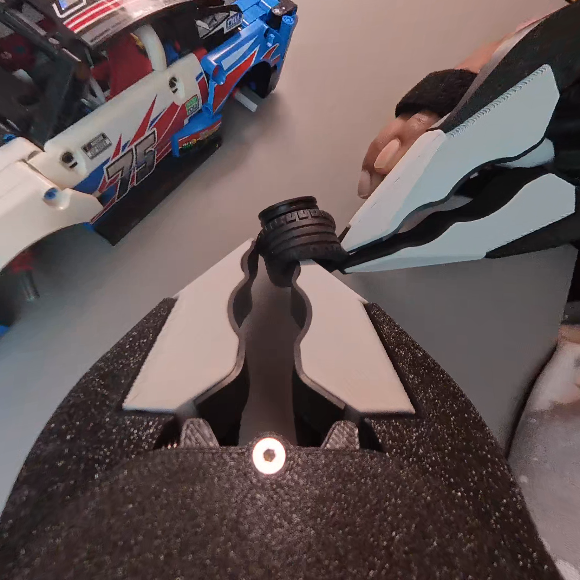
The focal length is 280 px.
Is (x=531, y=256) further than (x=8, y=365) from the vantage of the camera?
Yes

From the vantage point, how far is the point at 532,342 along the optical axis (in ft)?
0.725

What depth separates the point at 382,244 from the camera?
129mm

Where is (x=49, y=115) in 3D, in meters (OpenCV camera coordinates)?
(-0.094, -0.069, 0.101)

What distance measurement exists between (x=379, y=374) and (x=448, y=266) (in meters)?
0.175

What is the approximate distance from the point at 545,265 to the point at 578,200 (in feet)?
0.493

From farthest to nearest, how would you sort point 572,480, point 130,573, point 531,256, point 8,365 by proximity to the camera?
point 531,256 > point 572,480 > point 8,365 > point 130,573

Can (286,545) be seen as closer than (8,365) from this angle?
Yes

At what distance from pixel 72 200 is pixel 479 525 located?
15.3 cm

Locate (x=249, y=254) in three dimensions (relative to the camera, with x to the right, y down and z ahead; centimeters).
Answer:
(-1.8, -1.6, 12.2)

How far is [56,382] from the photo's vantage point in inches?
4.98

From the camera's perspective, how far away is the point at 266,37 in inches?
6.45

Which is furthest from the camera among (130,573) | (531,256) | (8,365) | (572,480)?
(531,256)

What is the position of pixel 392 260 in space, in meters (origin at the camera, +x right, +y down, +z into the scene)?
(0.045, -0.014, 0.129)

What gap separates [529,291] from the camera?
0.769ft

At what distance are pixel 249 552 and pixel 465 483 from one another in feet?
0.132

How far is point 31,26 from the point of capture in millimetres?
93

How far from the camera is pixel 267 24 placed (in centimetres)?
16.8

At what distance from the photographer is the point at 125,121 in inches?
4.73

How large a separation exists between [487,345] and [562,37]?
0.563 feet

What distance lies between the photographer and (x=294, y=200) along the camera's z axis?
128 mm

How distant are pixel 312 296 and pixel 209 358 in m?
0.041
